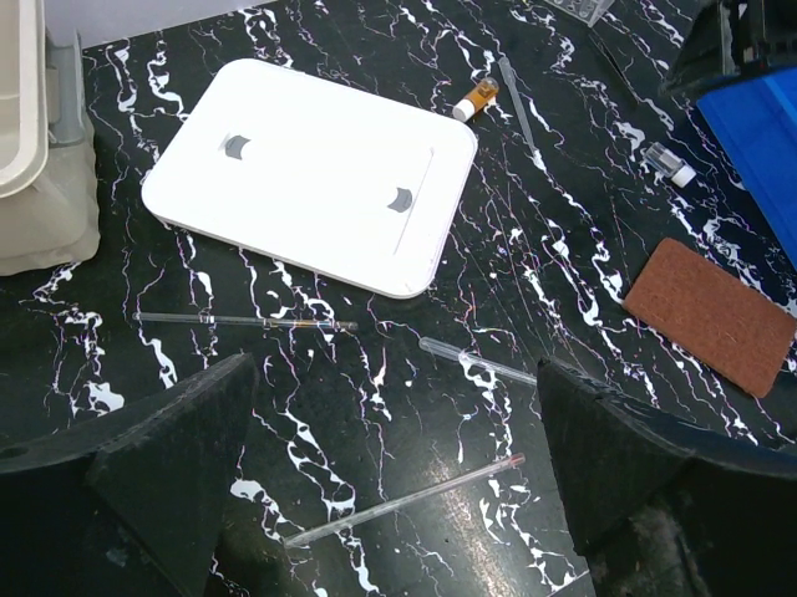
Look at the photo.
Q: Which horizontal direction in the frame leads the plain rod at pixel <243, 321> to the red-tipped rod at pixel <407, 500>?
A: Right
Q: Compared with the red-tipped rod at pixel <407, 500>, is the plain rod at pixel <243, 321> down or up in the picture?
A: Up
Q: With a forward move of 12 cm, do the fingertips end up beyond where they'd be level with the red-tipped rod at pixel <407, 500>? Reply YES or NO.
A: YES
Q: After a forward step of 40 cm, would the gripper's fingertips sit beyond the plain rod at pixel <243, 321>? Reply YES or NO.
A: YES
